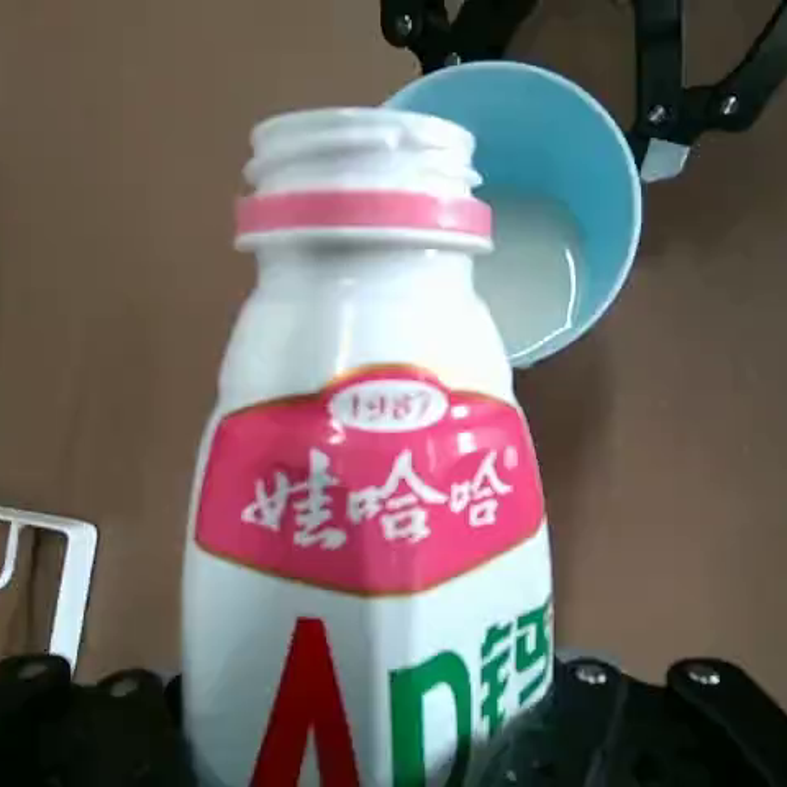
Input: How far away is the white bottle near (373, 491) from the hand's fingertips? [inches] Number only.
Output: 3.3
